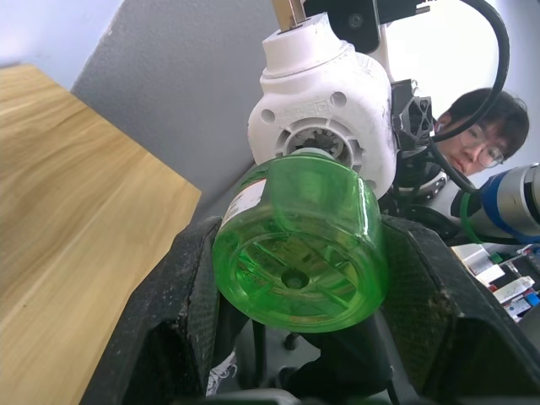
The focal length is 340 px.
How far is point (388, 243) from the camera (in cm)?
8.3
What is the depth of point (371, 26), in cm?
17.8
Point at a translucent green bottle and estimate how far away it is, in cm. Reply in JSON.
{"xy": [299, 255], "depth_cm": 7.9}
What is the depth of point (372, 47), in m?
0.185
